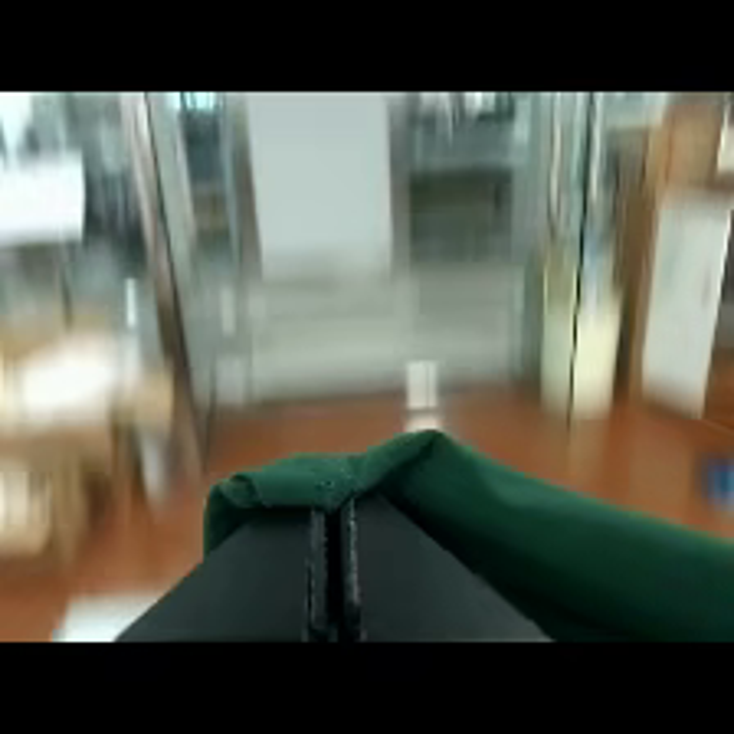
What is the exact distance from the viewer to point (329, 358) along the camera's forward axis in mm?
1555

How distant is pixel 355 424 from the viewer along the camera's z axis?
1404 mm

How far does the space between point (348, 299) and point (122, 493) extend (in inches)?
21.99

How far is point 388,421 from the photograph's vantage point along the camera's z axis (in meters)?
1.408

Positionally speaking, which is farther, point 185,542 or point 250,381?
point 250,381

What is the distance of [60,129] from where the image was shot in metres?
1.213

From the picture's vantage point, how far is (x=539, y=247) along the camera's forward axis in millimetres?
1502

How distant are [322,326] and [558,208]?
19.34 inches

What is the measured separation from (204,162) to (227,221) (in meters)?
0.110

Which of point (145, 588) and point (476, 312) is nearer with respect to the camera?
point (145, 588)

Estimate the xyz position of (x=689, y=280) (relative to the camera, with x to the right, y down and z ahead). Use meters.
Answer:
(0.626, -0.180, 1.418)

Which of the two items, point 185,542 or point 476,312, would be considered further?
point 476,312

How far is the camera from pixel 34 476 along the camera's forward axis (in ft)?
3.862

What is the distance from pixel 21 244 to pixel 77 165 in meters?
0.163

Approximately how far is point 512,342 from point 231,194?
637 mm

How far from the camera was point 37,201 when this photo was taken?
1257 millimetres

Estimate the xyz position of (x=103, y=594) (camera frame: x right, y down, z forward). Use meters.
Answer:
(-0.315, 0.283, 1.036)

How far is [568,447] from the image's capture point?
1300 millimetres

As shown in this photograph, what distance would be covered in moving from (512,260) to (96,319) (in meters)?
0.785

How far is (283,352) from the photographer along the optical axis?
1534 mm

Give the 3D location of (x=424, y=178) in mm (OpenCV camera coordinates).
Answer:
(149, -367, 1433)
